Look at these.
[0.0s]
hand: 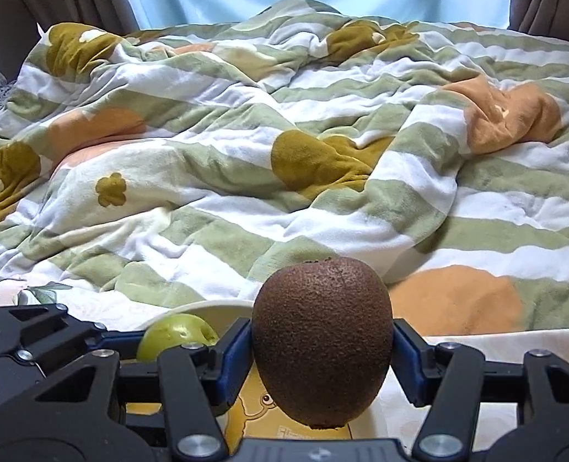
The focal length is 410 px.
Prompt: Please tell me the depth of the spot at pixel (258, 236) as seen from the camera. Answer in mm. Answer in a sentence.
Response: It's about 568 mm away.

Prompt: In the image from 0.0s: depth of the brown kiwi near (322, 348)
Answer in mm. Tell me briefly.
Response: Roughly 109 mm from the viewpoint.

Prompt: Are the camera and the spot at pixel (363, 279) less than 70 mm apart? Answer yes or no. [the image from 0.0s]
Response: No

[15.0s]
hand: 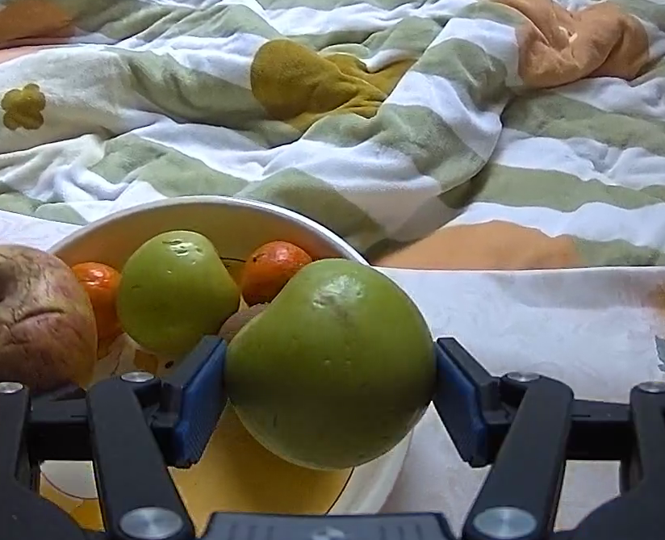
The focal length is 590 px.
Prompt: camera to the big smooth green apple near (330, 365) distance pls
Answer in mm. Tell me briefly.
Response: Somewhere near 114 mm.

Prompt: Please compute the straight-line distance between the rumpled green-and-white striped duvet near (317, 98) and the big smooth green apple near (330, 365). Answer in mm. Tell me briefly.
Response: About 535 mm.

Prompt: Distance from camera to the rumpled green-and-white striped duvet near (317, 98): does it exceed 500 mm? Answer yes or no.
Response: Yes

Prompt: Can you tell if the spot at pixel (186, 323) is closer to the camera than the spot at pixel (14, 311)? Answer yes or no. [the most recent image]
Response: No

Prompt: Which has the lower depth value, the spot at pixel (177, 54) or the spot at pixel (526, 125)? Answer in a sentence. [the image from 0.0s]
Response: The spot at pixel (526, 125) sits closer.

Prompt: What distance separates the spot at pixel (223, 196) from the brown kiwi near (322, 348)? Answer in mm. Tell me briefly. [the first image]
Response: ~545 mm

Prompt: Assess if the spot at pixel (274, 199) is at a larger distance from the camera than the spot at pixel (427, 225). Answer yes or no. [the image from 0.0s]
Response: Yes

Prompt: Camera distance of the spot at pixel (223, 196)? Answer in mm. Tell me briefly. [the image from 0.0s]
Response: 637 mm or so.

